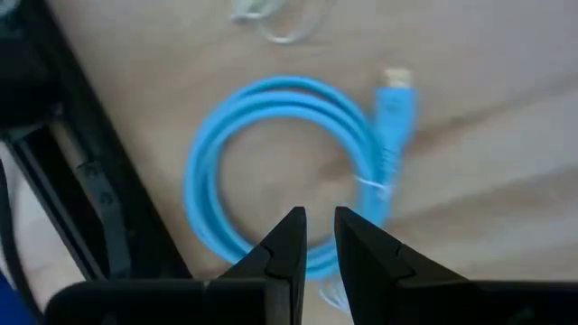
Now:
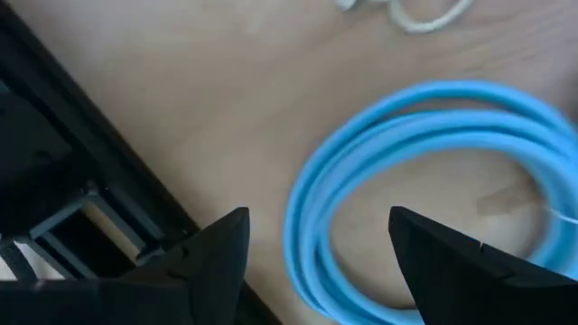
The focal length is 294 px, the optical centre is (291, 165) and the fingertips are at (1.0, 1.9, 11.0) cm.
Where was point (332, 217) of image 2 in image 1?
[216, 159]
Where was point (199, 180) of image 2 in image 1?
[141, 127]
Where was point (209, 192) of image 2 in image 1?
[147, 138]
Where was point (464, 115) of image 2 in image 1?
[286, 94]
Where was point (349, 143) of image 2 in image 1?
[226, 109]
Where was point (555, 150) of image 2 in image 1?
[343, 124]
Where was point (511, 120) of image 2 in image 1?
[313, 99]
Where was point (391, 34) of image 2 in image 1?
[262, 42]
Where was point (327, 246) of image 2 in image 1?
[213, 183]
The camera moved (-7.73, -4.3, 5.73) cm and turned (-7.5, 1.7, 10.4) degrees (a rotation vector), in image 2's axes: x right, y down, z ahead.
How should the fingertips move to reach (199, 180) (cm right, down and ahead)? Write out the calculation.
In image 1: (141, 127)
Lens distortion: small
Corrected for the turn = (141, 127) rotated by (7.5, -1.7, -10.4) degrees = (119, 116)
Disparity in x = 119 - 199 = -80 px
Pixels from centre = 119 - 291 = -172 px
Depth = (focal length · move right - pixels from centre · move ahead) / disparity = (294 · (-7.73) - (-172) · 5.73) / (-80) = (-2272.62 - (-985.56)) / (-80) = -1287.06 / (-80) = 16.1 cm
Right of the camera = (x - centre x) · depth / focal length = (199 - 291) · 16.1 / 294 = -5.0 cm
Down from the camera = (y - centre y) · depth / focal length = (180 - 165) · 16.1 / 294 = 0.8 cm
From the fingertips = (right, down, depth) - fingertips = (-5.0, 0.8, 16.1) - (1.0, 1.9, 11.0) = (-6.0, -1.1, 5.1) cm
Between the fingers? no
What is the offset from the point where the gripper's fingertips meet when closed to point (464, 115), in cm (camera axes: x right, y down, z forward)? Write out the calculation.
In image 1: (286, 94)
Lens distortion: small
Corrected for the turn = (286, 94) rotated by (7.5, -1.7, -10.4) degrees = (260, 55)
Disparity in x = 260 - 464 = -204 px
Pixels from centre = 260 - 291 = -31 px
Depth = (focal length · move right - pixels from centre · move ahead) / disparity = (294 · (-7.73) - (-31) · 5.73) / (-204) = (-2272.62 - (-177.63)) / (-204) = -2094.99 / (-204) = 10.3 cm
Right of the camera = (x - centre x) · depth / focal length = (464 - 291) · 10.3 / 294 = 6.1 cm
Down from the camera = (y - centre y) · depth / focal length = (115 - 165) · 10.3 / 294 = -1.8 cm
From the fingertips = (right, down, depth) - fingertips = (6.1, -1.8, 10.3) - (1.0, 1.9, 11.0) = (5.1, -3.7, -0.7) cm
Between the fingers? no
